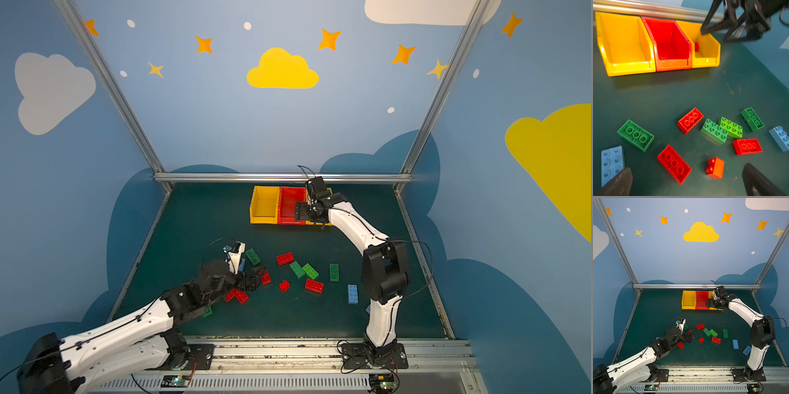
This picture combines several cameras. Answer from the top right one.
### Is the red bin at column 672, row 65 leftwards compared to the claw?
Yes

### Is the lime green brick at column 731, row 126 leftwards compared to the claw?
No

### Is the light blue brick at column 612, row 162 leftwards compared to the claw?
Yes

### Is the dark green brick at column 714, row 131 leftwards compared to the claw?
No

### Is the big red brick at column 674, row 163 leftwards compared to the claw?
Yes

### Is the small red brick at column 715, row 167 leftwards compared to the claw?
No

